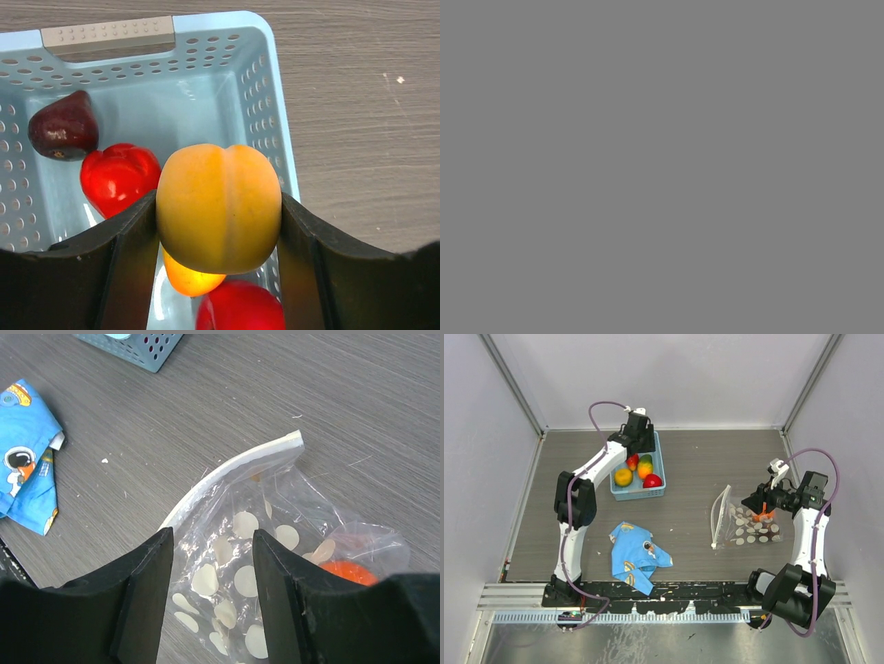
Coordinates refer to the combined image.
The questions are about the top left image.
width of the dark purple fruit near (x=64, y=126)? A rough figure will do. -> 5 cm
Which is the more faraway one, the dark purple fruit near (x=64, y=126) or the light blue basket near (x=207, y=90)? -> the light blue basket
